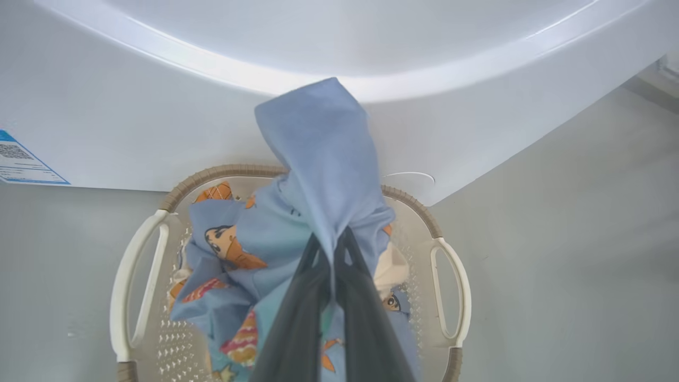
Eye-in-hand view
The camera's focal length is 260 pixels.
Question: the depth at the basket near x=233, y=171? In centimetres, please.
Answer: Looks like 25.6 cm.

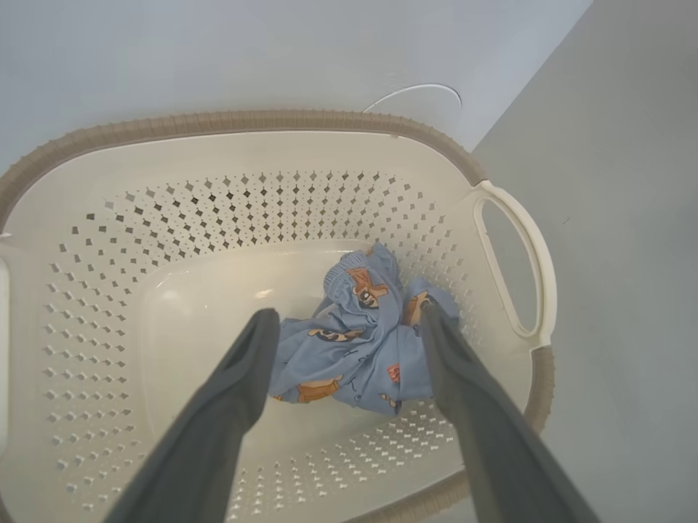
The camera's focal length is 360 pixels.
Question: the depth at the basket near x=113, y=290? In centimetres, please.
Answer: Looks like 25.6 cm.

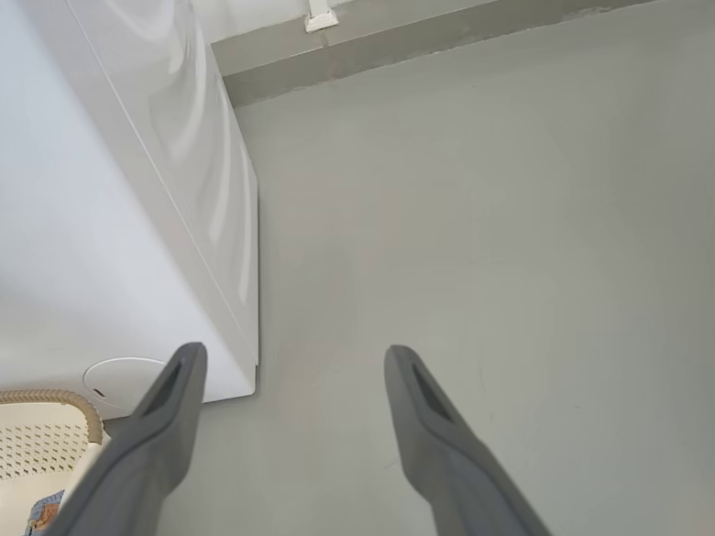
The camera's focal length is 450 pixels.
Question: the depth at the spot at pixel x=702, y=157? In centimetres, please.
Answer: Looks like 62.6 cm.

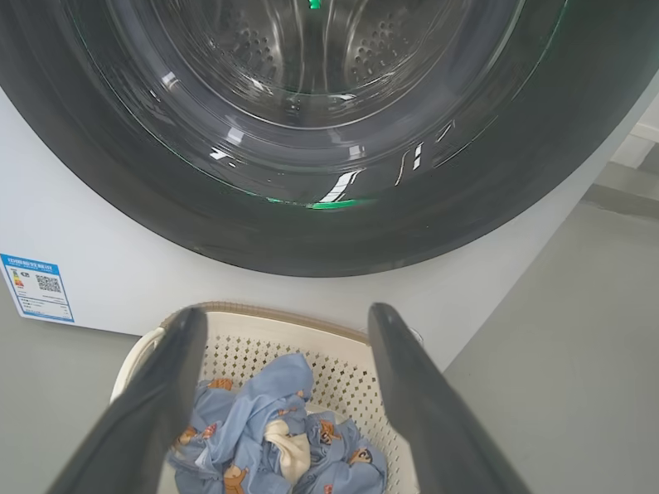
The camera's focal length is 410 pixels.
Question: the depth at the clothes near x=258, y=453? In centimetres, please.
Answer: Looks like 35.6 cm.

